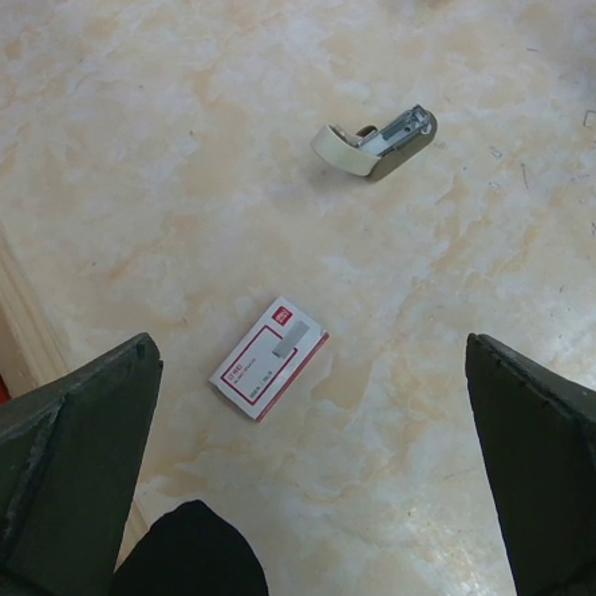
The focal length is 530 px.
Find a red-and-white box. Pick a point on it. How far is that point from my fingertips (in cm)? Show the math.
Where the fingertips would meet: at (312, 349), depth ≈ 14.9 cm
Red-and-white box: at (285, 338), depth ≈ 31.8 cm
Forward = object depth - fingertip depth = 31.8 - 14.9 = 16.9 cm
Right of the fingertips ≈ -1.5 cm
Down from the fingertips ≈ 1.5 cm
Straight-line distance = √(forward² + right² + down²) = √(16.9² + (-1.5)² + 1.5²) = 17.0 cm
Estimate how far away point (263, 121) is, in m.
0.379
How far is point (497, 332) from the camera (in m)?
0.321
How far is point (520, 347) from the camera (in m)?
0.318
